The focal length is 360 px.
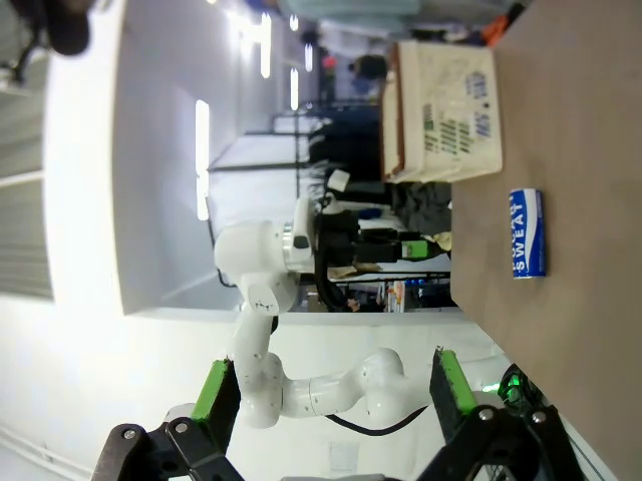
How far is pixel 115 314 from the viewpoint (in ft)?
5.624

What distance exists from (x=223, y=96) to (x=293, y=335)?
213.0cm

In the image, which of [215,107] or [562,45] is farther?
[215,107]

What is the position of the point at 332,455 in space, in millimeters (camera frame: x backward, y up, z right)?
(-1990, -1268, 69)

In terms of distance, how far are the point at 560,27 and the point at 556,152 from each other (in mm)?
184

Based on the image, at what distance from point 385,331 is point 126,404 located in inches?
61.07

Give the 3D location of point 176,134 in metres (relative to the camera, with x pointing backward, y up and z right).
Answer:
(-2.408, 0.833, -1.055)

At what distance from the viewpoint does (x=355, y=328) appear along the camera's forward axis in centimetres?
194.4

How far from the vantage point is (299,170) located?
2168 mm

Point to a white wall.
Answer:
[150,150]

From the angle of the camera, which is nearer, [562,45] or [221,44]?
[562,45]

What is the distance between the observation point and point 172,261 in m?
2.268

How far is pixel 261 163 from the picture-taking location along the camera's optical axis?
2.206 metres

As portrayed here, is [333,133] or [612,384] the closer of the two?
[612,384]

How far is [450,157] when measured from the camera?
64.1cm

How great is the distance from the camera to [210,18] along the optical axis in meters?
2.583

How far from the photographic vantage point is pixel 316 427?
1968 millimetres

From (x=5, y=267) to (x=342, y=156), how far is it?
2213mm
